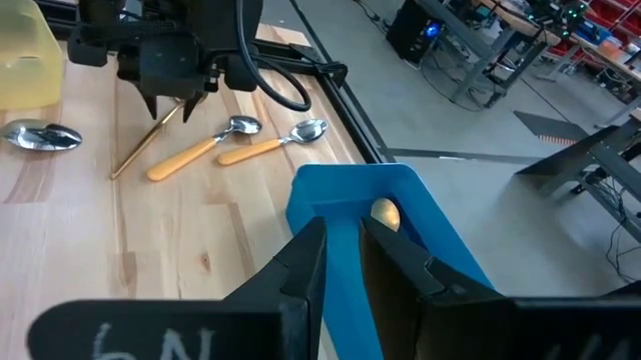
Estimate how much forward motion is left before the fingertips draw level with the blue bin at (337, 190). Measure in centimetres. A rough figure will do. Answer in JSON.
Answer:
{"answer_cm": 30}
